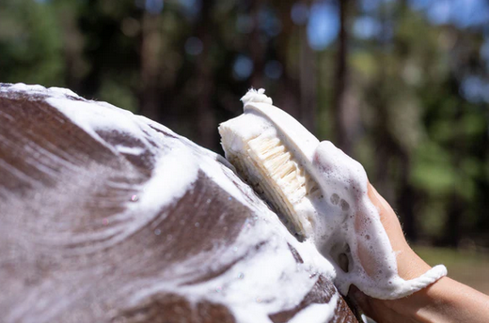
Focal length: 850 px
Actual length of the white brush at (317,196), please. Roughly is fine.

17 cm.

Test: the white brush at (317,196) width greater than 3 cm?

Yep.

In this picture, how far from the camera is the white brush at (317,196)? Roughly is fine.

59 cm.

